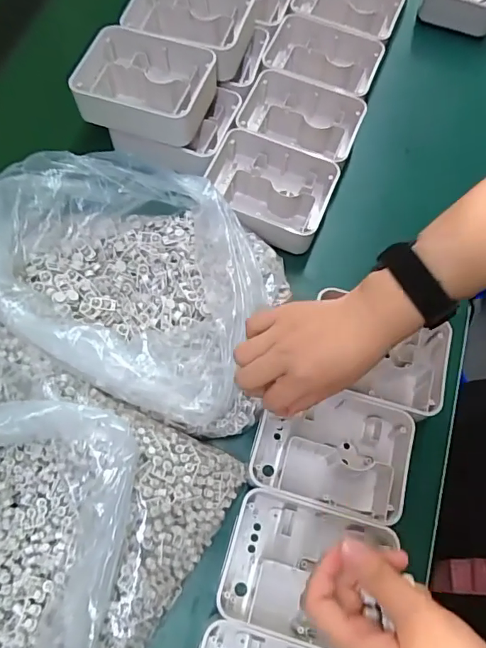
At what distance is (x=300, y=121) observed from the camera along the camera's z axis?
53.6cm

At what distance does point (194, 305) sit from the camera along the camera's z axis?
44.2 centimetres

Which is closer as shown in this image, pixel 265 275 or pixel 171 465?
pixel 171 465

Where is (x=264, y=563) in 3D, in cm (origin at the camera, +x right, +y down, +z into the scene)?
(1.8, 20.0, 38.5)

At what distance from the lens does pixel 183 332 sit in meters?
0.43

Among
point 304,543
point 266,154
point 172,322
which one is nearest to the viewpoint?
point 304,543

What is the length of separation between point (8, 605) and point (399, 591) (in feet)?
0.91

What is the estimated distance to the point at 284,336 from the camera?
34.3cm

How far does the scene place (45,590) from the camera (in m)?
0.33

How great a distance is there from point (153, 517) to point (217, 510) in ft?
0.18

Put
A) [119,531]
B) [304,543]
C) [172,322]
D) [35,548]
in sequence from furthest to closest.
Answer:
[172,322] > [304,543] > [35,548] > [119,531]

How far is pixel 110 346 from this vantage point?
366 millimetres

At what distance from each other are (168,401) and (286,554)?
0.16 m

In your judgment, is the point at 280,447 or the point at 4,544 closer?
the point at 4,544

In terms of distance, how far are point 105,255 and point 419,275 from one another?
0.30m

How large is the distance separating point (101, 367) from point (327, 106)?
399mm

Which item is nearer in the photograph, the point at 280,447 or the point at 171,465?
the point at 171,465

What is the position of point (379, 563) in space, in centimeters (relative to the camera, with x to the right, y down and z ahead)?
(7.4, 13.1, 25.4)

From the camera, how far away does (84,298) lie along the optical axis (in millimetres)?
443

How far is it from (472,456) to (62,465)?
0.34 metres

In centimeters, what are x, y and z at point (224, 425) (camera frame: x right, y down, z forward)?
(-1.7, 9.0, 41.4)

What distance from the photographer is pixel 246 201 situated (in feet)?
1.74

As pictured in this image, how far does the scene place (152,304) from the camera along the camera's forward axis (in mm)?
450
